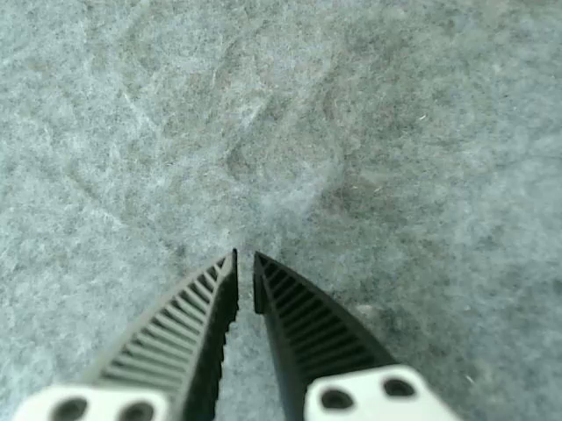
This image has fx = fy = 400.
the spot at pixel (198, 234) range from camera (cm): 14.9
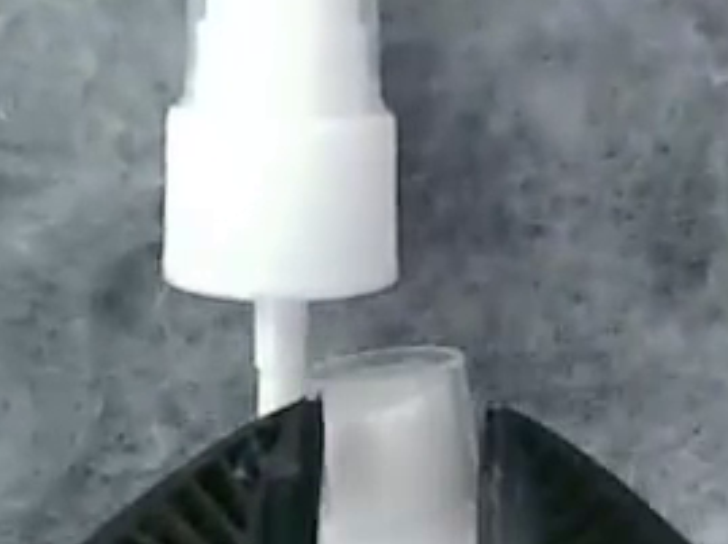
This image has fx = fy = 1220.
the spot at pixel (36, 466) range from camera (cm): 14.8
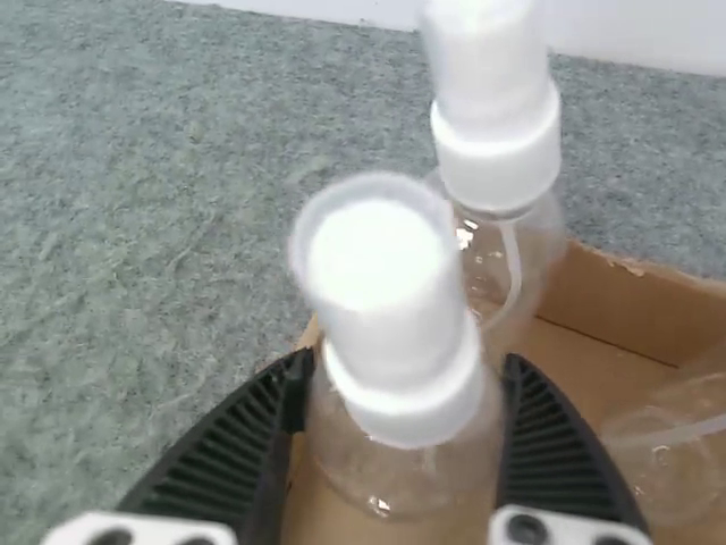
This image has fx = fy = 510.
the spot at pixel (94, 137) range from camera (cm): 32.7
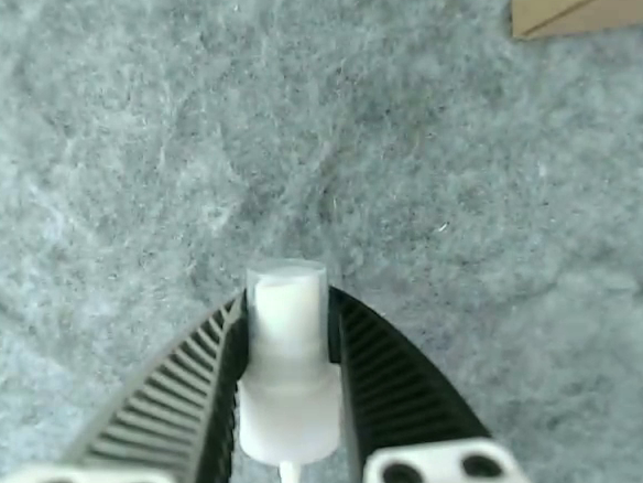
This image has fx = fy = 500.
the spot at pixel (308, 394) range from camera (cm): 12.2
